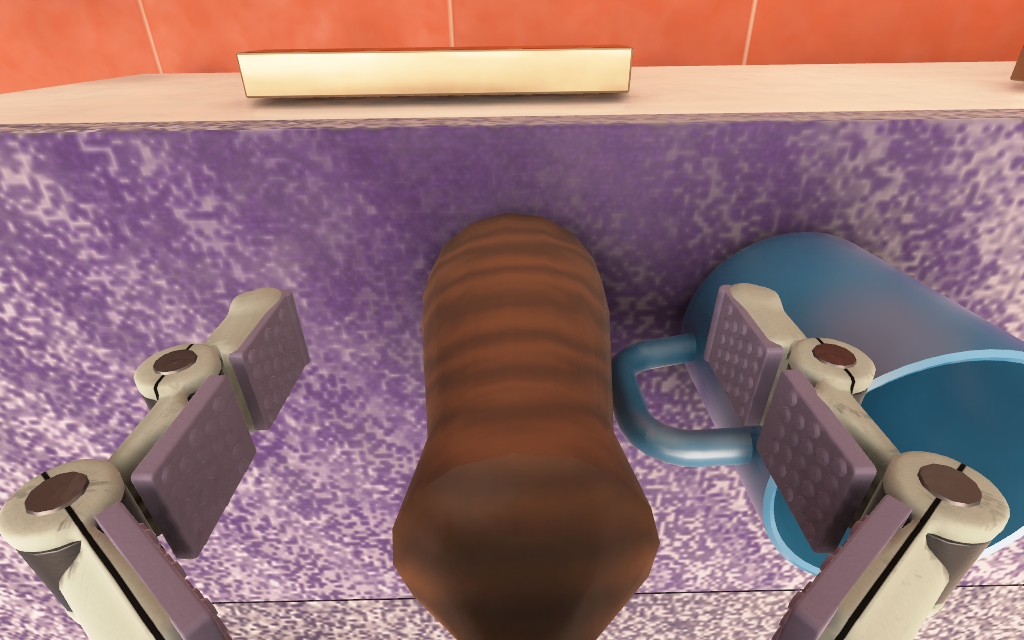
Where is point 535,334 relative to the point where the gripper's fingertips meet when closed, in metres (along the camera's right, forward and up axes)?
(0.008, 0.000, -0.003)

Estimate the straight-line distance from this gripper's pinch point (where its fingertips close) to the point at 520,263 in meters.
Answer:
0.03

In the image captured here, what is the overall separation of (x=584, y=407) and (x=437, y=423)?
3.5cm

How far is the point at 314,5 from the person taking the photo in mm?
696

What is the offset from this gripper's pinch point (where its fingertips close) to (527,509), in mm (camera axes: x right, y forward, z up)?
(4, -45, -33)

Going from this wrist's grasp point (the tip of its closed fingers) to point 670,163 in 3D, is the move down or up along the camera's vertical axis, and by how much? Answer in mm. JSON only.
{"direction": "up", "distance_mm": 57}

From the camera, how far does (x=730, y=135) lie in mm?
187

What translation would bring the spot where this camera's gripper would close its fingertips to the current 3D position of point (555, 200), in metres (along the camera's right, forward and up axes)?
(0.018, 0.058, 0.045)

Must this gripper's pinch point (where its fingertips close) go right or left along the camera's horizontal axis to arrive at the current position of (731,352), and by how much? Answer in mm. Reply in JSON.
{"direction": "right", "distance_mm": 54}

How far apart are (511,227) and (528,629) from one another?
12.8cm

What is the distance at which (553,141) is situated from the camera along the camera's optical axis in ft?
0.61

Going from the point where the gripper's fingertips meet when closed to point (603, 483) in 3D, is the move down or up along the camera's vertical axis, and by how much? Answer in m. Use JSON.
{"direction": "down", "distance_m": 0.030}

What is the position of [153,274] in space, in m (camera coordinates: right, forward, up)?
(-0.140, 0.209, 0.018)

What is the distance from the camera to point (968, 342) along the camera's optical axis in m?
0.13

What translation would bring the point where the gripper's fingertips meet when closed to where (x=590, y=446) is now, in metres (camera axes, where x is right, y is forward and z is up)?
(0.017, -0.034, -0.025)

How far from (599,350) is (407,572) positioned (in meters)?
0.08

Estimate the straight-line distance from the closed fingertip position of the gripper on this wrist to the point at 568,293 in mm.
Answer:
29

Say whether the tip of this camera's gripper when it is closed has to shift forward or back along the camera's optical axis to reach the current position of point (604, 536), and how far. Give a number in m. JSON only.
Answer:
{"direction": "back", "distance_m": 0.042}

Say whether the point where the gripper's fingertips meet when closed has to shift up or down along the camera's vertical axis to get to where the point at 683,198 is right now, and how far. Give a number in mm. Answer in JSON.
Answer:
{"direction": "up", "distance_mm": 45}

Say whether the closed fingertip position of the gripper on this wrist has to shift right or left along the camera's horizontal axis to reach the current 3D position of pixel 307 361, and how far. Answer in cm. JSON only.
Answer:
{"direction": "left", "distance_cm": 5.3}
